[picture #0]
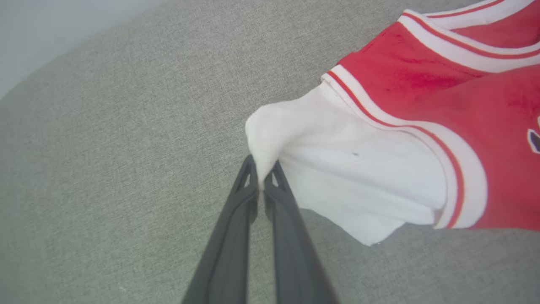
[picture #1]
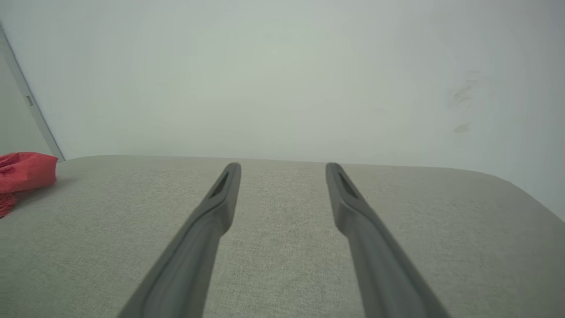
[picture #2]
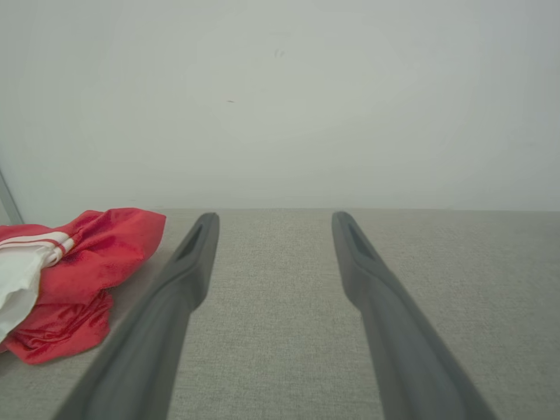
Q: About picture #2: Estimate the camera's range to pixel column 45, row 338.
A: About 24.1cm.
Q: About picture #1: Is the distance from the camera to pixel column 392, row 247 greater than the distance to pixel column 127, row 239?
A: No.
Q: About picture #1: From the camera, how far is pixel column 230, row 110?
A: About 65.5cm.
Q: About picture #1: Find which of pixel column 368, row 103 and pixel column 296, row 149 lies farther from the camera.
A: Pixel column 296, row 149.
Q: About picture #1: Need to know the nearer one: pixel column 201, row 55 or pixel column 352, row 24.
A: Pixel column 352, row 24.
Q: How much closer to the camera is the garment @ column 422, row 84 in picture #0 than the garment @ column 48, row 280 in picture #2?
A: 8.5cm.
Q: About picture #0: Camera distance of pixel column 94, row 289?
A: About 15.0cm.
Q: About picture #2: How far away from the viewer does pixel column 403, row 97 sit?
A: About 56.6cm.
